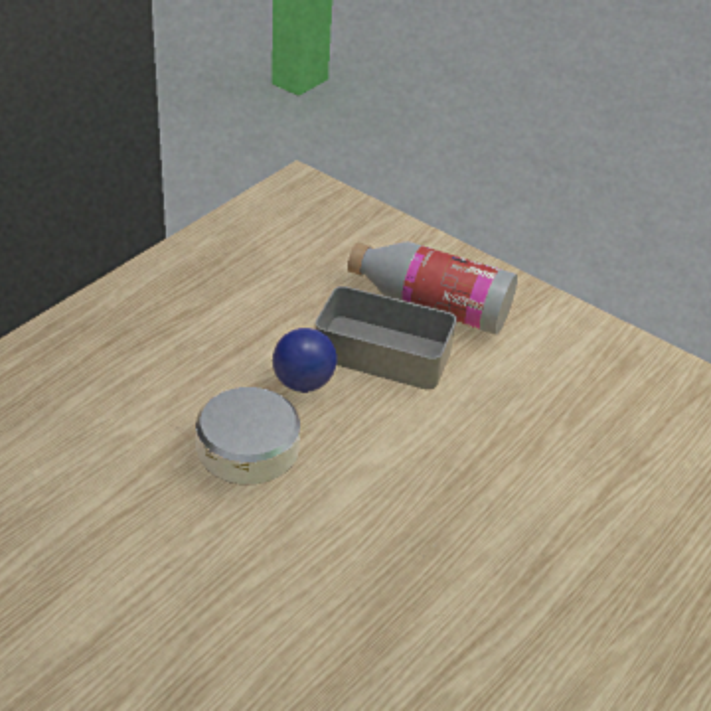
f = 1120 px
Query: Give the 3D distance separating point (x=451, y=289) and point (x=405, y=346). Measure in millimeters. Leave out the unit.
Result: 66
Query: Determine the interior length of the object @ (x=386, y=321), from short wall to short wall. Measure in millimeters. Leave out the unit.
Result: 113
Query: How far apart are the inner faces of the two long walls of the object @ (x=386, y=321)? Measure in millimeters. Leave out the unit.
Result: 63
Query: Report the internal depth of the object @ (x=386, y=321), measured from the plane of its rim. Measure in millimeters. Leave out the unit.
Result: 36
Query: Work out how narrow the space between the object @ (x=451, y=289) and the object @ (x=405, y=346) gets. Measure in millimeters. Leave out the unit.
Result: 15
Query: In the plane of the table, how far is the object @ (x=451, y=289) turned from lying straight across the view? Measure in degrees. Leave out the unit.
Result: 24
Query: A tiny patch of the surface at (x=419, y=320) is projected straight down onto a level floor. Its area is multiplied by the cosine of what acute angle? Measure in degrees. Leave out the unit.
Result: 90
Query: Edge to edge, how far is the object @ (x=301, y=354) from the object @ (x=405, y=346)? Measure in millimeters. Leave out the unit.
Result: 6
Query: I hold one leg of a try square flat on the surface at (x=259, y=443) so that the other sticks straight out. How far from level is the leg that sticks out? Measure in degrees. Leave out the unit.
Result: 89
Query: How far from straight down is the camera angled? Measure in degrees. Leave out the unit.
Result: 48
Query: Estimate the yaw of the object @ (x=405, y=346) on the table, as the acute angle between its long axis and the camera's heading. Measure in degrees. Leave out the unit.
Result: 75
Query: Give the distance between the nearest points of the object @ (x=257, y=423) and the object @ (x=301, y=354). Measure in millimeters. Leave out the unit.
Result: 22
